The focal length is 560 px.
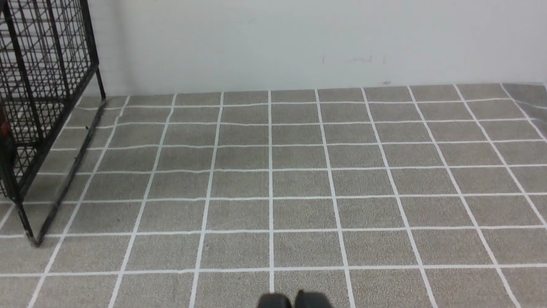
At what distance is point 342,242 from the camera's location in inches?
14.86

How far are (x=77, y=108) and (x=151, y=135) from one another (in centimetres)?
9.8

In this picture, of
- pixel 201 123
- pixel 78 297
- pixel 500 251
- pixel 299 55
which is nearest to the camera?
pixel 78 297

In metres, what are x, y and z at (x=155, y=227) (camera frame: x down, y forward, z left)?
(0.052, 0.394, 0.084)

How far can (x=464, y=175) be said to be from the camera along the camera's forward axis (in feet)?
1.46

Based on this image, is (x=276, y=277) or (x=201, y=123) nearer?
(x=276, y=277)

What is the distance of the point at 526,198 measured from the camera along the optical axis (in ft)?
1.38

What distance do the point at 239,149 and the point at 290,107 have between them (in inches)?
3.60

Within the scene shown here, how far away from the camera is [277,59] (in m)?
0.57

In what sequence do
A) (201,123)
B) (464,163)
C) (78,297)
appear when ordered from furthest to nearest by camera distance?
(201,123) > (464,163) > (78,297)

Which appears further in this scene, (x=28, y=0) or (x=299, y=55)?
(x=299, y=55)

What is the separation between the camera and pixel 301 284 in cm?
34.3

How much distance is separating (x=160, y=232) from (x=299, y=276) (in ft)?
0.35

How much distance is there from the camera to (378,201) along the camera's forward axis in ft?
1.37

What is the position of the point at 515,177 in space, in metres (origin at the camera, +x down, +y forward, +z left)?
(0.019, 0.443, -0.191)

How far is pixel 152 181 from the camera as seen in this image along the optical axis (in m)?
0.45

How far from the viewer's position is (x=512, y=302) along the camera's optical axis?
328 mm

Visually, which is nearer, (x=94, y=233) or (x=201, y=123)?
(x=94, y=233)

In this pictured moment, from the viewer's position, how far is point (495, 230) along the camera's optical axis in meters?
0.39

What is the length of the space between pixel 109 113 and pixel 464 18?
35.3cm

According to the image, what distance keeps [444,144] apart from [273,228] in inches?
7.38

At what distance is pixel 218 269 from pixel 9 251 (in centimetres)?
14.3

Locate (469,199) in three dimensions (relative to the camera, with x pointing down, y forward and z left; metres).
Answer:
(0.034, 0.417, -0.146)
